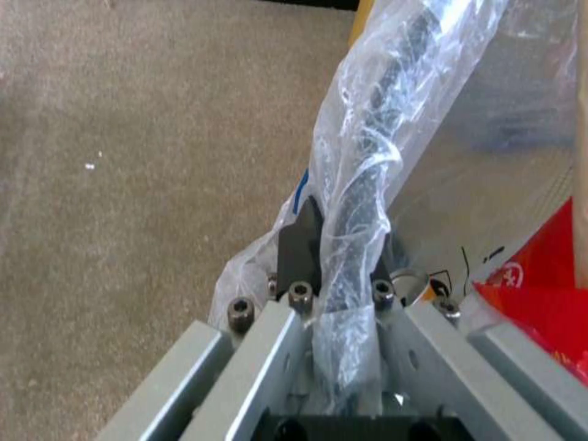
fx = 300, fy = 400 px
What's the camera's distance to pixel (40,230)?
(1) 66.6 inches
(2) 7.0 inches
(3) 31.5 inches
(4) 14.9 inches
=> (4)
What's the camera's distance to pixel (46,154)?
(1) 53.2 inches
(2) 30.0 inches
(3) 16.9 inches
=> (3)
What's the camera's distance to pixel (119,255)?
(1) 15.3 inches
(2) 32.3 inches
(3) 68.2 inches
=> (1)
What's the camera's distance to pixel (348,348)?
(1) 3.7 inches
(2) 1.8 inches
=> (1)
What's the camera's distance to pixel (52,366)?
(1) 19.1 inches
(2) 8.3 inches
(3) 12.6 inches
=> (3)
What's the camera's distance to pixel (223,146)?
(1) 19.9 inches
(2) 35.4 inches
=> (1)
